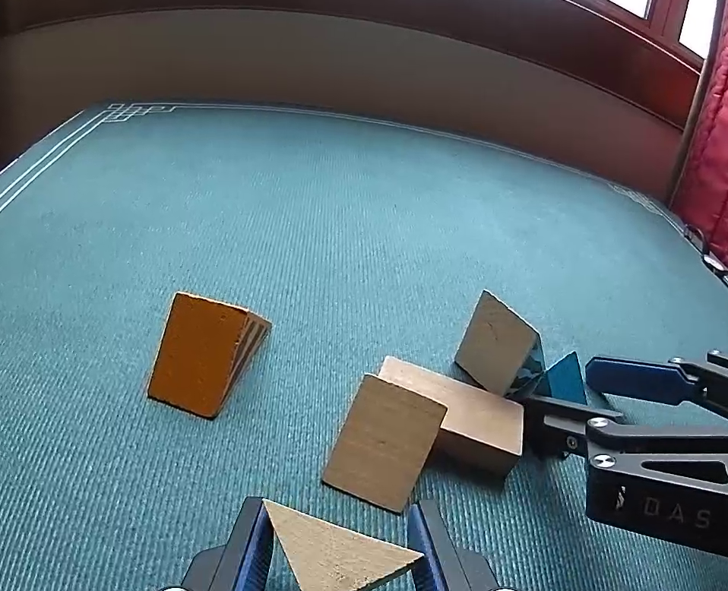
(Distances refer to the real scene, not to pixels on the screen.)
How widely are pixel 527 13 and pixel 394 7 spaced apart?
0.584ft

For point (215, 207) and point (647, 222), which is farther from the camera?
point (647, 222)

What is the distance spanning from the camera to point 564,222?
39.9cm

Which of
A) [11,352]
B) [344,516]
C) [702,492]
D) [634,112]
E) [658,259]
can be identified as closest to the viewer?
[702,492]

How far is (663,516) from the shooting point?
0.097 m

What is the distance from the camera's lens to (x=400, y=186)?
368mm

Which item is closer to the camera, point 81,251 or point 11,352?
point 11,352

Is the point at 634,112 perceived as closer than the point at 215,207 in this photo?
No

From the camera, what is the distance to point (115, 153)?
34.8 cm

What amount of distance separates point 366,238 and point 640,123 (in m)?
0.593

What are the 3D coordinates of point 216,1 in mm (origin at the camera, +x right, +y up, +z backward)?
(-175, 388, -492)

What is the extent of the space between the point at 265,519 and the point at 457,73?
61.1 centimetres

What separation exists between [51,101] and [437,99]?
1.758ft

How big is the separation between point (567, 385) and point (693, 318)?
0.777ft

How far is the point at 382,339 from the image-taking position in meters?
0.212

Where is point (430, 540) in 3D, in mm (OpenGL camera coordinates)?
(15, -53, -91)

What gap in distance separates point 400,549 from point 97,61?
2.209ft

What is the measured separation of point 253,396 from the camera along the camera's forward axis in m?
0.170

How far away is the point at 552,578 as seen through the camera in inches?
5.09

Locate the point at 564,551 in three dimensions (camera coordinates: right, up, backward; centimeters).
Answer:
(7.5, -8.8, -13.9)

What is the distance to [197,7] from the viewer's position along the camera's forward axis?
19.42 inches

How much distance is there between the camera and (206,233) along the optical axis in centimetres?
25.9

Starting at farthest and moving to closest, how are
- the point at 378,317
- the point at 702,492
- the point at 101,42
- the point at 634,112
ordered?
the point at 634,112, the point at 101,42, the point at 378,317, the point at 702,492
